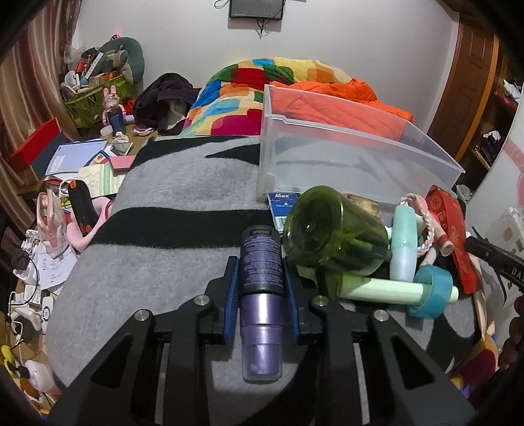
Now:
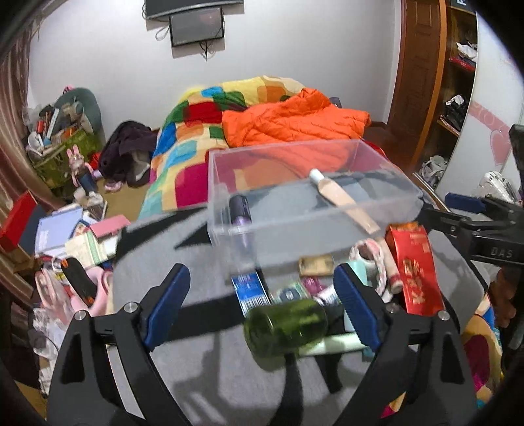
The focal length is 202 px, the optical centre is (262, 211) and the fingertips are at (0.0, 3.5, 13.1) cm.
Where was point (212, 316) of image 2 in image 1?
[232, 227]
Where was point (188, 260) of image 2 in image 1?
[219, 169]
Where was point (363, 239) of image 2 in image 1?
[412, 193]
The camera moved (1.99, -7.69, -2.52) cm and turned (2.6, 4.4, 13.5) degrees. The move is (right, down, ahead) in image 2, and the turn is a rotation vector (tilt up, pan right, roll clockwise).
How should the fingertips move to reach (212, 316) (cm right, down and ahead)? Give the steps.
In image 1: (232, 227)
Lens distortion: too large to triangulate
Depth ≈ 17.4 cm
Right of the camera ≈ -4.9 cm
Down from the camera ≈ 10.2 cm
Offset = (right, down, depth) − fingertips = (-4.9, 10.2, 17.4) − (0.0, 3.5, 13.1) = (-4.9, 6.7, 4.3) cm
Would closing now pinch that exact spot? no
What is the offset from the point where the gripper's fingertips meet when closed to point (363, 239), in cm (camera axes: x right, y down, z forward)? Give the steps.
In image 1: (412, 193)
Lens distortion: too large to triangulate
Depth ≈ 23.0 cm
Right of the camera ≈ 12.7 cm
Down from the camera ≈ 3.4 cm
Offset = (right, down, depth) − fingertips = (12.7, 3.4, 23.0) − (0.0, 3.5, 13.1) = (12.7, -0.1, 9.9) cm
Would closing now pinch that exact spot? no
